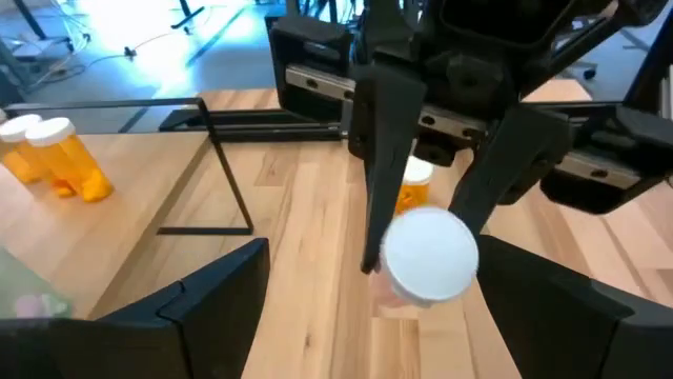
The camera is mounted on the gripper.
Along the gripper's pointing direction, how far is the fingertip plane from the bottle seen at (53, 137)? Use cm. Answer in JSON.
Answer: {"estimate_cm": 12.4}
The white round cap seen at (13, 130) — how far ahead of the fingertips along the approach axis? Use cm. Answer in JSON.
Answer: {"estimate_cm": 13.2}
In the picture from the camera on the wrist, what's the up/down difference between the white round cap seen at (13, 130) and the gripper's direction line? Use cm. Answer in JSON. Count up as positive.
Answer: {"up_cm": 1.7}
You're trying to reach the white round cap seen at (13, 130). Move left or right? Answer in JSON.
Answer: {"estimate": "left"}
Tell me how to nudge the arm so it's aiming right at the bottle seen at (53, 137). Use cm. Answer in JSON. Use signs: + is right and up.
Answer: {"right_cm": -20.0, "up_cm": 1.4}
